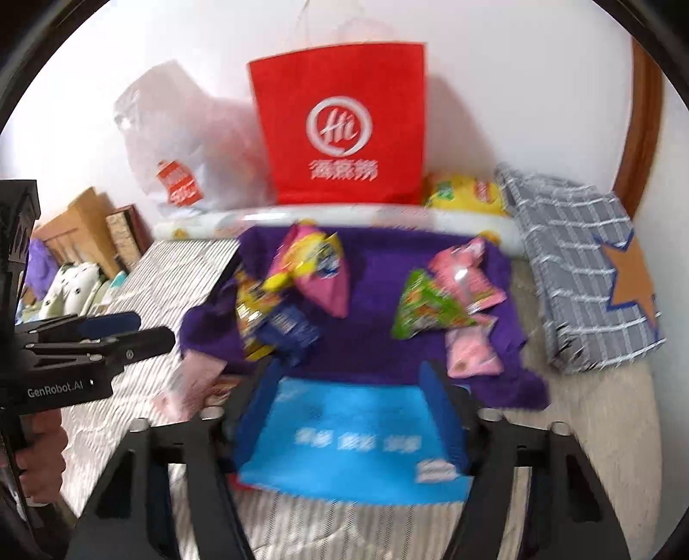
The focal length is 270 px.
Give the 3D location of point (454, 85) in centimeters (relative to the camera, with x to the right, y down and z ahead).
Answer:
(16.9, -33.4, 30.5)

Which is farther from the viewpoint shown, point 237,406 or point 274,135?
point 274,135

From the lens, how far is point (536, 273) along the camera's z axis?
0.878ft

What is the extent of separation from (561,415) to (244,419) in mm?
289

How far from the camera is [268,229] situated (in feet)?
1.172

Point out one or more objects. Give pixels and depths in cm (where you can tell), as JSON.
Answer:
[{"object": "yellow snack bag", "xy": [467, 194], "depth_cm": 37.2}, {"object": "orange star", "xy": [631, 276]}]

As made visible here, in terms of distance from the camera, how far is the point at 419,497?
0.411 feet

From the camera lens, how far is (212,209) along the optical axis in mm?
388

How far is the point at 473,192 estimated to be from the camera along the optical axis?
374 mm

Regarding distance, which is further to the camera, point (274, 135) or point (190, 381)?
point (274, 135)

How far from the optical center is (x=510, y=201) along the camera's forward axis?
34.4 centimetres

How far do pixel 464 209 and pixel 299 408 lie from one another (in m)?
0.343

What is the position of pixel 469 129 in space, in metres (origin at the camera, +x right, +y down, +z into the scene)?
(0.203, -0.280, 0.356)

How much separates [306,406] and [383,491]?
0.078m

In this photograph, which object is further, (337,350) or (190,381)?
(337,350)

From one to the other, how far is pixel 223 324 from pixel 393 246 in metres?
0.232

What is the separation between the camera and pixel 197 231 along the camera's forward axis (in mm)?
390

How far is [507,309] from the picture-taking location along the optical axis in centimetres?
23.6
